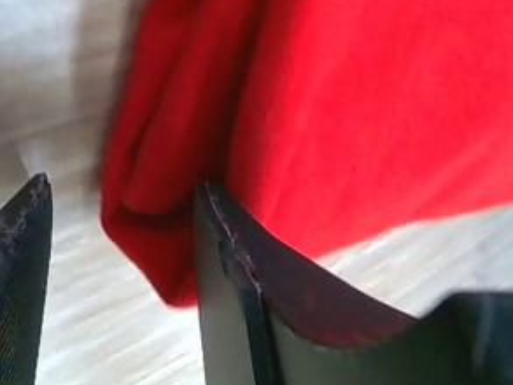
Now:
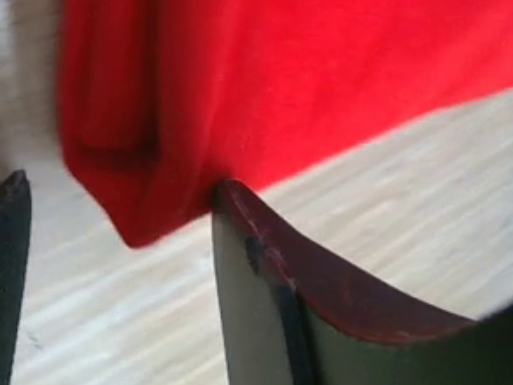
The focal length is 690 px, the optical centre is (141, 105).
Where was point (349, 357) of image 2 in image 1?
on the gripper
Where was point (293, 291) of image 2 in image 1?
on the gripper
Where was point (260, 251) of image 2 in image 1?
on the gripper
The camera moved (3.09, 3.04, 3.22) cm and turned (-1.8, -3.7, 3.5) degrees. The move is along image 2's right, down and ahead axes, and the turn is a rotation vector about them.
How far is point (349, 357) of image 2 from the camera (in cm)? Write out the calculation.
Same point in image 1: it moves with the camera, so can't triangulate
Depth: about 6.0 cm
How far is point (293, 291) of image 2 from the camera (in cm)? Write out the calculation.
Same point in image 1: it moves with the camera, so can't triangulate
Depth: about 8.5 cm
